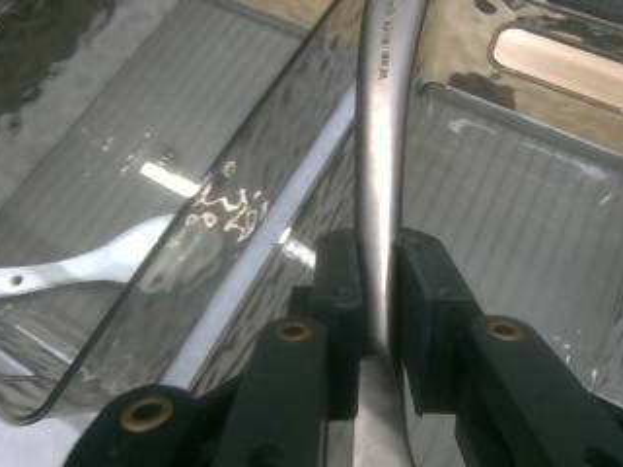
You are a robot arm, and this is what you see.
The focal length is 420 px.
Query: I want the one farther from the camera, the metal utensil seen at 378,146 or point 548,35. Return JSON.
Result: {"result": "point 548,35"}
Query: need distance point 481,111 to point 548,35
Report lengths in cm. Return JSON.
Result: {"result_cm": 6}
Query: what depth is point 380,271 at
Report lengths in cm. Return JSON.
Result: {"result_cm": 8}
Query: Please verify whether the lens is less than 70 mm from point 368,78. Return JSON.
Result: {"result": false}
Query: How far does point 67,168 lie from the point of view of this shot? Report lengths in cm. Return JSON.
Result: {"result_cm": 27}
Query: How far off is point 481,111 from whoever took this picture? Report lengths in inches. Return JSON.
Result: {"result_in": 10}
